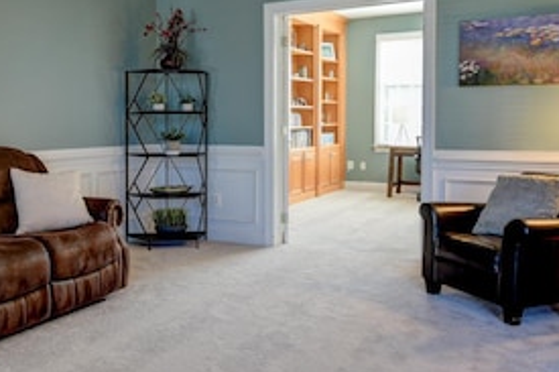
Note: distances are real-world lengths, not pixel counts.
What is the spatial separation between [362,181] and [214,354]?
6.95 meters

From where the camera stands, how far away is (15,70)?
169 inches

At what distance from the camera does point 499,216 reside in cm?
410

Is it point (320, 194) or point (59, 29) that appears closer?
point (59, 29)

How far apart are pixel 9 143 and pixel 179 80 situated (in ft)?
6.40

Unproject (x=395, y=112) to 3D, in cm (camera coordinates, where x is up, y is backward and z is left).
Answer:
(110, -936, -163)

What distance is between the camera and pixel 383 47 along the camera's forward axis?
9.38 metres

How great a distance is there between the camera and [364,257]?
5301mm

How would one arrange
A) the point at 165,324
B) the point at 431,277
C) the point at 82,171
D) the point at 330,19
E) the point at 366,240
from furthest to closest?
the point at 330,19
the point at 366,240
the point at 82,171
the point at 431,277
the point at 165,324

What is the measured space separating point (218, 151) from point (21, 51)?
2076 millimetres

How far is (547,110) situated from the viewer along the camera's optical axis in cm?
472

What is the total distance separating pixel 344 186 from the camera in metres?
9.73

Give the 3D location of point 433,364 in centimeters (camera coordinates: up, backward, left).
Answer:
(-83, -309, -69)

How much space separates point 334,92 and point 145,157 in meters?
4.51

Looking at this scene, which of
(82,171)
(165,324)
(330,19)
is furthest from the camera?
(330,19)

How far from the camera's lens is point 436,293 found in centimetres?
427

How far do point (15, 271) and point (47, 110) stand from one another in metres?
1.94

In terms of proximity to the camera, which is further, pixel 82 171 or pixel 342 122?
pixel 342 122

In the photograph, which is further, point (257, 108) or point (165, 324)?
point (257, 108)

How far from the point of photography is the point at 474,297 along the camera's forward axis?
13.8 feet

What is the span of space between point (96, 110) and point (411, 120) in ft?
17.8

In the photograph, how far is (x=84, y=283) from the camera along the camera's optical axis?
141 inches

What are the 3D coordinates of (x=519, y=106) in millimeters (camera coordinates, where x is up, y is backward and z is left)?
(593, -4787, -1695)
